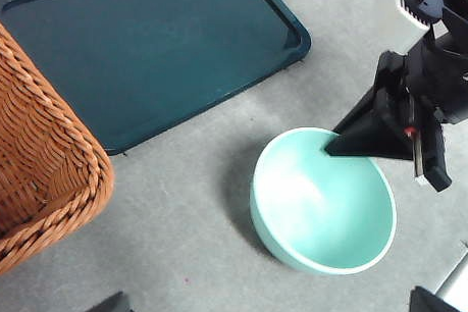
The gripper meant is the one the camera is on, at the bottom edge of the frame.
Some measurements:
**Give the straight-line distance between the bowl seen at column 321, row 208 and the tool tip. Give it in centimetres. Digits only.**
30

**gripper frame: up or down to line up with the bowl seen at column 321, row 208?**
down

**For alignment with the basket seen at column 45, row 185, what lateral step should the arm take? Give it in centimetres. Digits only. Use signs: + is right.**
-15

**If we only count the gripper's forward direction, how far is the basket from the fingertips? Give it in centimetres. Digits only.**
19

